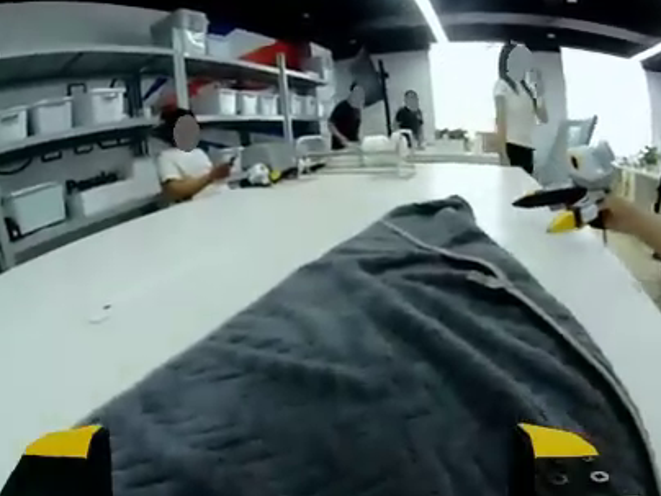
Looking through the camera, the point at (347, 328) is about 26.8 centimeters away.
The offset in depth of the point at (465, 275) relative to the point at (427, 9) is -325.5 centimeters.
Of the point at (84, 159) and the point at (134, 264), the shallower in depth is the point at (134, 264).
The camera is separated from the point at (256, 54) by 408.1 centimeters.
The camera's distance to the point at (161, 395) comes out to 19.5 centimeters.
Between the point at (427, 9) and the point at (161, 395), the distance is 485.0 centimeters.
